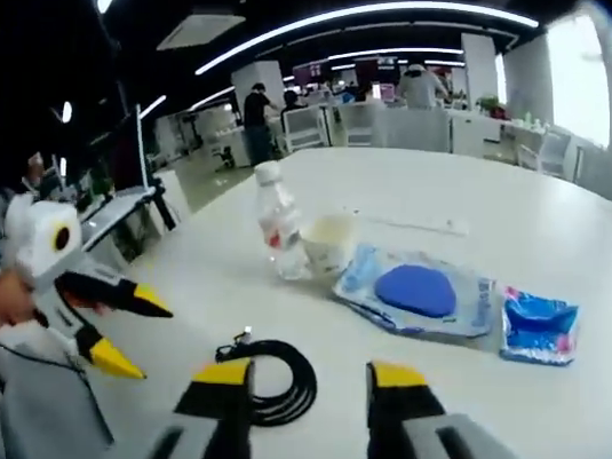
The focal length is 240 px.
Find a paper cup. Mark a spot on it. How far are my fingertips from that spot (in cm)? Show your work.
Where the fingertips would meet: pixel (327, 356), depth ≈ 12.8 cm
Paper cup: pixel (327, 237), depth ≈ 30.2 cm
Ahead = object depth − fingertip depth = 30.2 − 12.8 = 17.4 cm
Right of the fingertips ≈ 1.4 cm
Down from the fingertips ≈ -8.2 cm
Distance = √(ahead² + right² + down²) = √(17.4² + 1.4² + (-8.2)²) = 19.3 cm
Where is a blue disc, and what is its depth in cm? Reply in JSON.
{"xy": [414, 289], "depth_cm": 28.8}
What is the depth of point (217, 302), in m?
0.36
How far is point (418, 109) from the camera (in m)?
0.96
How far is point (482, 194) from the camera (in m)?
0.48
